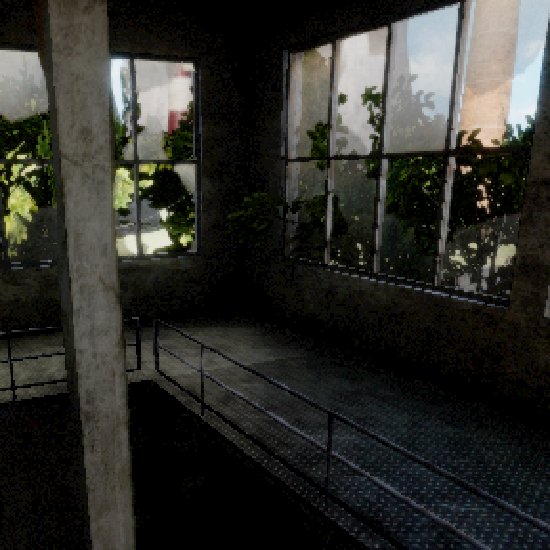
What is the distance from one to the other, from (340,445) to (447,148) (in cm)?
309

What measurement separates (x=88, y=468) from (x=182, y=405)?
3.59ft

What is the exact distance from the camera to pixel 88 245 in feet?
17.3

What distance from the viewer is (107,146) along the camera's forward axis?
526 cm

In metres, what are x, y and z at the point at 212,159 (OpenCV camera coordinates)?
(-0.94, -1.57, 9.08)

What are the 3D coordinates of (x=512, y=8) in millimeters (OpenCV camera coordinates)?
(22403, -24755, 66976)

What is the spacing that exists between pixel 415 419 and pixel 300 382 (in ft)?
4.36

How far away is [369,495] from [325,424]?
1226mm

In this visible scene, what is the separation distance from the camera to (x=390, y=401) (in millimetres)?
5798

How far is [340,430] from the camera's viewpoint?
507cm

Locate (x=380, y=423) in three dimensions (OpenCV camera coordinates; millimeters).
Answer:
(901, 1313, 5268)

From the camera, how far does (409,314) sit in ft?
21.7

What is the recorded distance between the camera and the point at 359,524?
11.9ft

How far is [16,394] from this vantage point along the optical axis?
571 centimetres

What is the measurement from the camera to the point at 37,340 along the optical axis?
7.71 meters

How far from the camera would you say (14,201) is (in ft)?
41.2

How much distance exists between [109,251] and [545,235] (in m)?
3.62

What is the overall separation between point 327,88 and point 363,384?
49.8 ft
